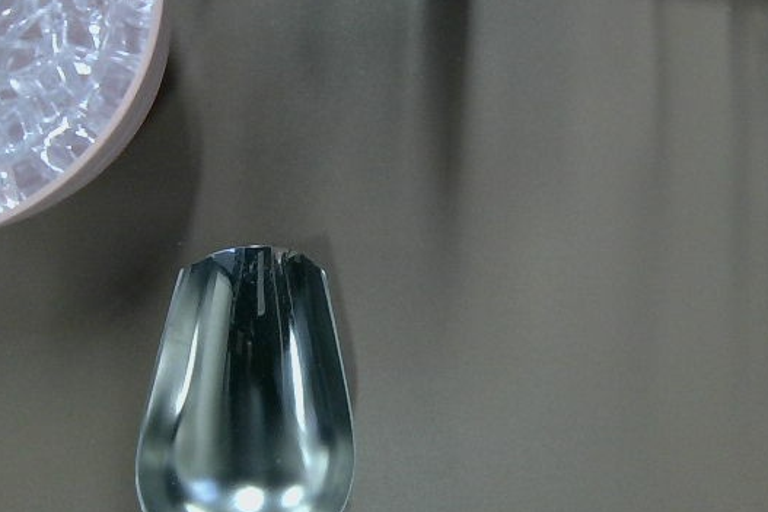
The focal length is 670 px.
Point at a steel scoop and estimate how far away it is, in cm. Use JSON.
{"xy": [247, 451], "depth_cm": 31.0}
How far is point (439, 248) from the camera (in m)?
0.349
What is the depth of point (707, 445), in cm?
35.1
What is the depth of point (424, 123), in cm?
35.1
